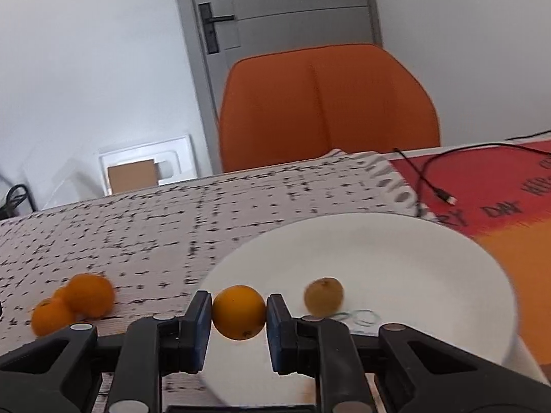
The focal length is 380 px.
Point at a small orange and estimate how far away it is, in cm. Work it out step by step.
Position in the image: (237, 311)
Edges: (238, 285), (238, 340)
Span in pixels = 340 - 285 = 55 px
Actual span ≈ 1.9 cm
Depth = focal length × actual span / span in pixels = 380 × 1.9 / 55 = 13.1 cm
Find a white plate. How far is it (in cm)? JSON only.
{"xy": [413, 272], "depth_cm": 25.7}
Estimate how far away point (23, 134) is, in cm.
172.0
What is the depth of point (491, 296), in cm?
19.3
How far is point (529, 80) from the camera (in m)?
0.681
